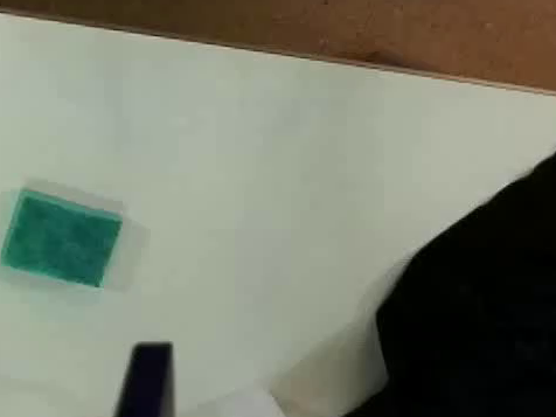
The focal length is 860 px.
Figure out whether the green sponge @ (61,237) or the surface at (553,212) is nearer the camera.
the green sponge @ (61,237)

What is the distance between the camera and the surface at (342,389) (cm)?
83.6 centimetres

Say which is nearer to the lens: the surface at (333,20) or the surface at (294,301).
the surface at (294,301)

Which of these is closer to the viewer: the surface at (477,40) or the surface at (32,324)?
the surface at (32,324)

What depth does the camera see the surface at (369,359) at (cm)?
83.5 centimetres

